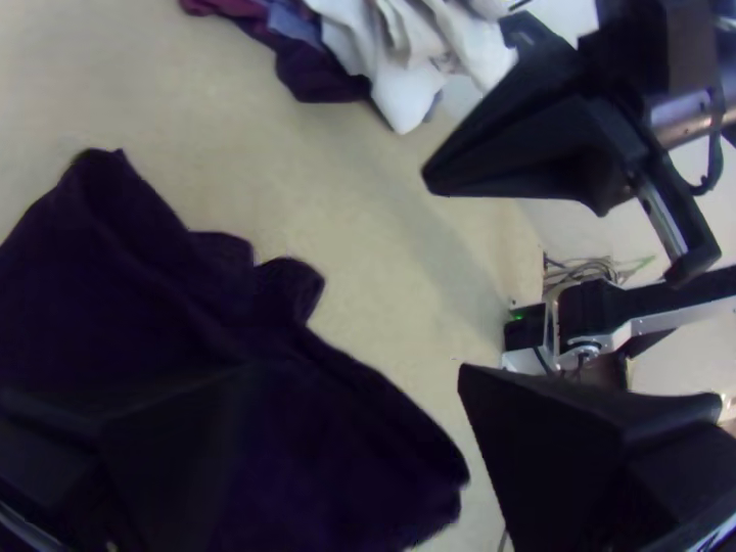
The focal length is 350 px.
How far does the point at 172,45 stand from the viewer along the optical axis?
20.0 centimetres

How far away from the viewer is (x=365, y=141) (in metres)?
0.319

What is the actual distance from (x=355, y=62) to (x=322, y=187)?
0.430ft

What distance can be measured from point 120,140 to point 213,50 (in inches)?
4.78

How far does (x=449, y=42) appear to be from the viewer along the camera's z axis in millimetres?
272

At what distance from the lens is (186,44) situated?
209 millimetres

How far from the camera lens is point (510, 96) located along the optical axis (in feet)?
0.409

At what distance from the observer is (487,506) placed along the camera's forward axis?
30.9 cm

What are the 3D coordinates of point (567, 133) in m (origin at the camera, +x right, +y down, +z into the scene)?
(0.074, -0.053, 0.107)

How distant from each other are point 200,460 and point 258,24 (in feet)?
1.075

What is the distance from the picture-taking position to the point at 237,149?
222 millimetres

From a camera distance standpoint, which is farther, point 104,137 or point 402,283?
point 402,283

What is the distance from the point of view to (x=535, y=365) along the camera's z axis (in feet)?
1.208

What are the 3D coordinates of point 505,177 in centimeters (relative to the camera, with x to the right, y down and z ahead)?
(5.7, -4.1, 13.6)

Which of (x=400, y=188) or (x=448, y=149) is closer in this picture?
(x=448, y=149)

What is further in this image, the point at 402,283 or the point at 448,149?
the point at 402,283

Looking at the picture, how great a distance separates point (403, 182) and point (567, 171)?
0.723 feet

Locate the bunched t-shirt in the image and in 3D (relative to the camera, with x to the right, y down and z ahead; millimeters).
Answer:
(128, 297), at (-109, 10, 134)
